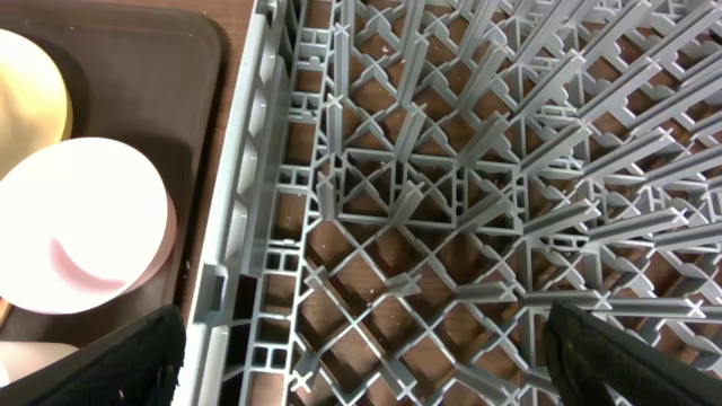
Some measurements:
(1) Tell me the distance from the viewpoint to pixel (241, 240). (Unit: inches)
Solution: Approx. 8.9 inches
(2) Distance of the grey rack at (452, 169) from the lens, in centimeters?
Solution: Approx. 30.0 centimeters
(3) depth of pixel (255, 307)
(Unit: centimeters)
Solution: Approx. 26.4 centimeters
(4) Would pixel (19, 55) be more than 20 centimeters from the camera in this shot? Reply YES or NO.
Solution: YES
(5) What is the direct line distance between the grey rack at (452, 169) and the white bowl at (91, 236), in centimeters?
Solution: Approx. 29.0 centimeters
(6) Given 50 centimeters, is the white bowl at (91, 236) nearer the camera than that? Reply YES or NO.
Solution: YES
